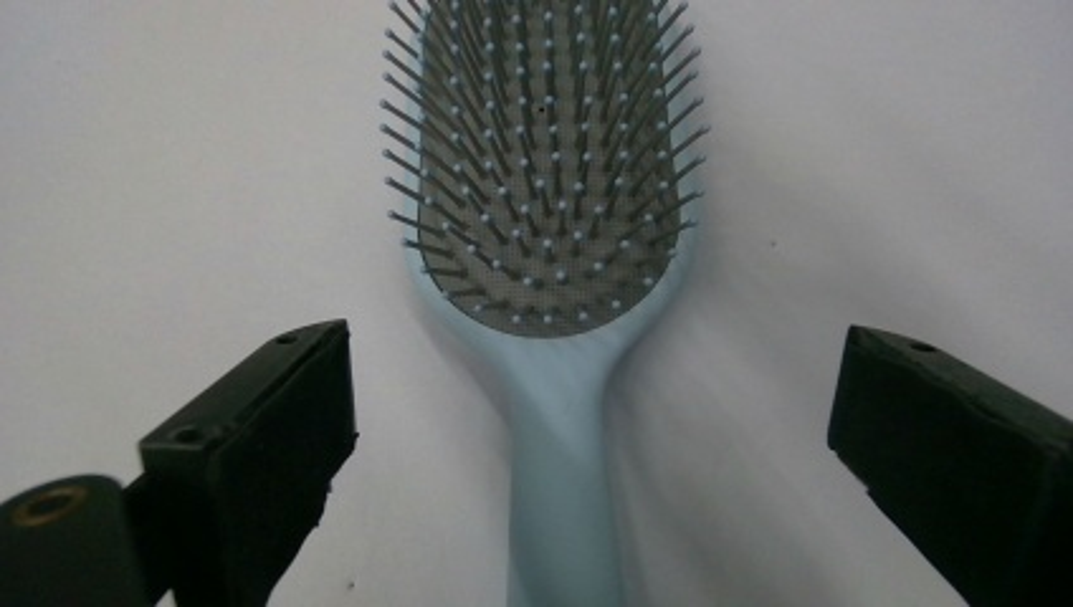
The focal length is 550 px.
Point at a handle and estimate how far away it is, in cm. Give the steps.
Location: (565, 547)
Edge pixels: (512, 490), (608, 490)
Span in the image = 608 - 512 = 96 px
Real span ≈ 2.1 cm
Distance = focal length · real span / span in the image = 550 · 2.1 / 96 = 12.0 cm
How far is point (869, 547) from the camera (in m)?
0.13
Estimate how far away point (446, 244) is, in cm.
12.7
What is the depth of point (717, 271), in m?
0.14
